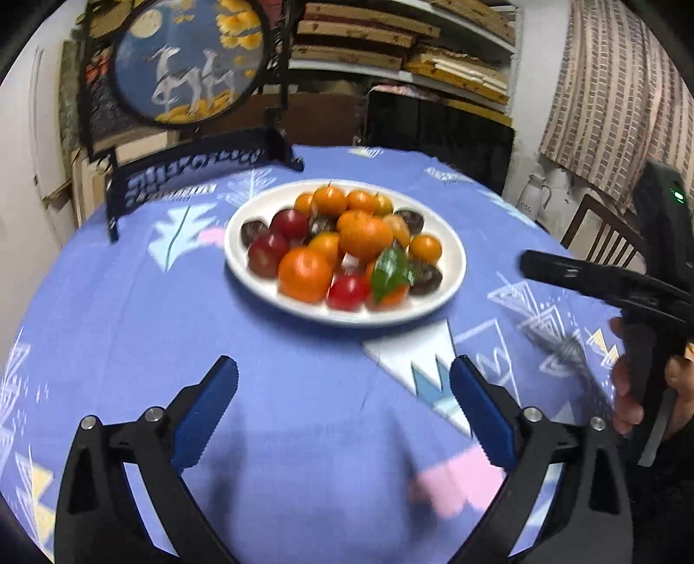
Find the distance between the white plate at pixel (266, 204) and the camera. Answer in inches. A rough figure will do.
12 in.
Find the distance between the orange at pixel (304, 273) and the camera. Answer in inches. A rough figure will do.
8 in.
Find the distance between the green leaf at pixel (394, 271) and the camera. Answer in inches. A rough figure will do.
8 in.
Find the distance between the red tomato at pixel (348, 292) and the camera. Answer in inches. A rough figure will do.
8 in.
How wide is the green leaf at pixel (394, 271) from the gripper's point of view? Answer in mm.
37 mm.
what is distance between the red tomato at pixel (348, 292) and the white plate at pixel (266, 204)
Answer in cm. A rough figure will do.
18 cm.
